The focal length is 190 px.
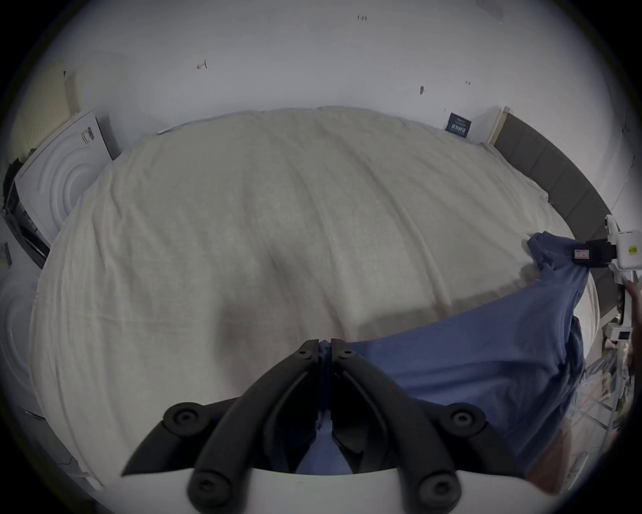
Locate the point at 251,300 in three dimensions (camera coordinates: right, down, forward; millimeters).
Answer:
(-67, 41, 173)

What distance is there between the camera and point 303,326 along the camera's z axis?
0.538ft

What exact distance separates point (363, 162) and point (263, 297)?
30.5cm

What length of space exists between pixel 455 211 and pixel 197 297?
0.409 metres

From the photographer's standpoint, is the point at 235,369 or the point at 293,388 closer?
the point at 293,388

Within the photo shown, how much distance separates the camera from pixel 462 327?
0.148 meters

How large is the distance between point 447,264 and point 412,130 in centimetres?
60.8

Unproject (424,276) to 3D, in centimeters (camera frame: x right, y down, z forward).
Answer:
(12.2, 2.2, 20.4)

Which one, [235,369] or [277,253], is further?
[277,253]

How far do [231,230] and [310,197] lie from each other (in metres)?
0.116

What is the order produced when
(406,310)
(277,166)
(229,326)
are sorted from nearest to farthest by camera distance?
(229,326), (406,310), (277,166)

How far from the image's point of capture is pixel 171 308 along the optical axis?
0.518ft

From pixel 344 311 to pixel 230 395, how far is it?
0.427ft

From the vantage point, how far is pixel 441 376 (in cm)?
12.8

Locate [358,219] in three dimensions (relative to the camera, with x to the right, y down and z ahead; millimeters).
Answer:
(48, -51, 243)

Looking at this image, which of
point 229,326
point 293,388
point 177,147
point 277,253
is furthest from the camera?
point 177,147

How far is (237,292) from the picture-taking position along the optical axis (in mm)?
176

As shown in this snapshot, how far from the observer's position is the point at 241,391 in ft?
0.418

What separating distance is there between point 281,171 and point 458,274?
1.026 ft

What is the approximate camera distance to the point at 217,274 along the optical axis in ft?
0.603

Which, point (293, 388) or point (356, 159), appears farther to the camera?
point (356, 159)

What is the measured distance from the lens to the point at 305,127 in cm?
43.8

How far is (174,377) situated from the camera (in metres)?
0.121
